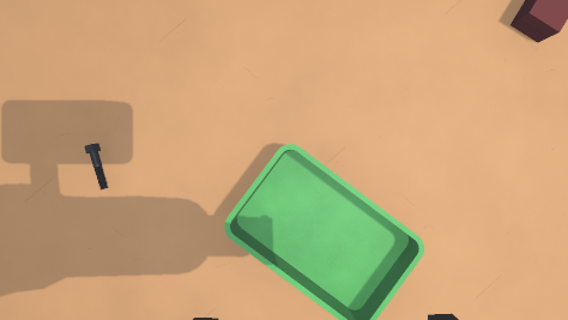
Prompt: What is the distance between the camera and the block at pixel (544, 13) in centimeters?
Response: 25.4

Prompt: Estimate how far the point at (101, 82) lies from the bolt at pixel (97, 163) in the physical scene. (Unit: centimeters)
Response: 6.1

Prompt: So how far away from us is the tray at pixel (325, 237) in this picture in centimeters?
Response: 28.8

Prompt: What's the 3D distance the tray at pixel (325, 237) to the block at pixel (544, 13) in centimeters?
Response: 22.5

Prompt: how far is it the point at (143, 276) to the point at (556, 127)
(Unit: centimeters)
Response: 33.3

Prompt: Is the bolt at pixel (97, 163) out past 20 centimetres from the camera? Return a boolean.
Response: True

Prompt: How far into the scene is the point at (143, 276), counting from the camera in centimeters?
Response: 29.9

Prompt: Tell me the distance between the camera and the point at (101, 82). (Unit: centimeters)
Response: 29.9

